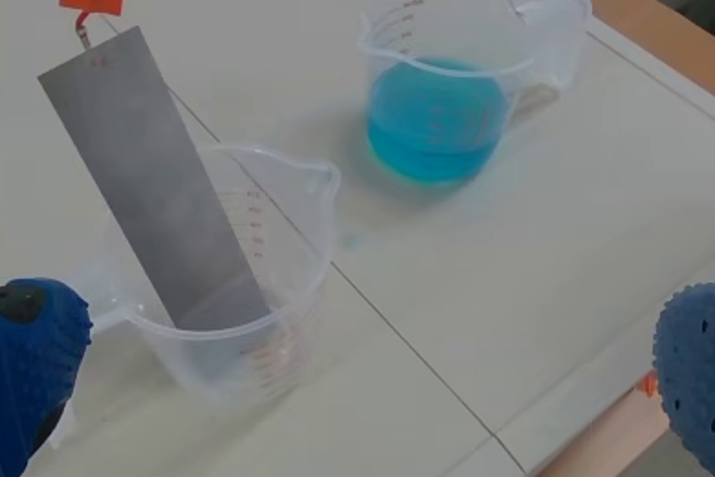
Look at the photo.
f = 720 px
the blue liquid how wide 70 mm
